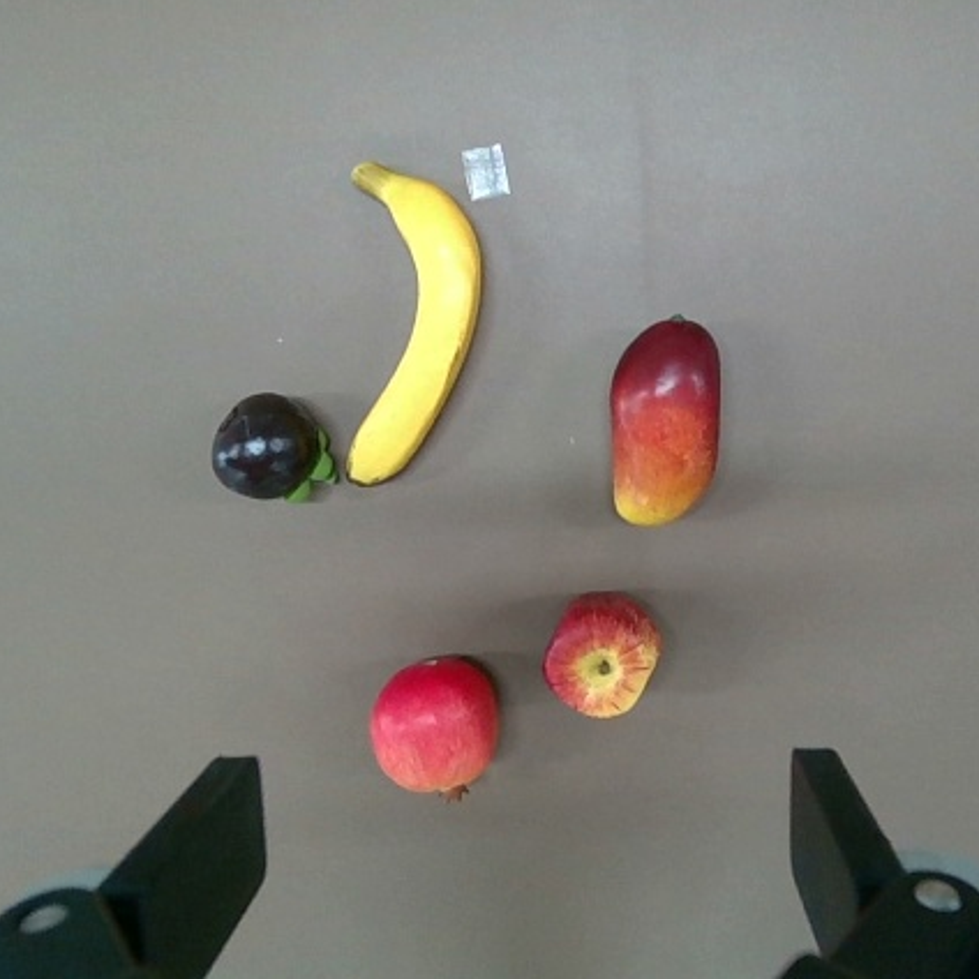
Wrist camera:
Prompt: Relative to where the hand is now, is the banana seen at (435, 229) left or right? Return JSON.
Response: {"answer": "left"}

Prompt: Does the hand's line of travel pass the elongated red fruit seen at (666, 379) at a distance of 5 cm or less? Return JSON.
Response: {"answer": false}

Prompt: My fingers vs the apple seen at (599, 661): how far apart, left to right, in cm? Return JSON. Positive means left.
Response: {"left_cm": -1.6}

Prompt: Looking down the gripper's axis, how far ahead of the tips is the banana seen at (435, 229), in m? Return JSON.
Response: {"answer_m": 0.362}

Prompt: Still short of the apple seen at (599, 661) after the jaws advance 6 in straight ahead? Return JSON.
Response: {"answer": true}

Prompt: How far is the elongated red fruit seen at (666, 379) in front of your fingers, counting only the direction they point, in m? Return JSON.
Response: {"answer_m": 0.340}

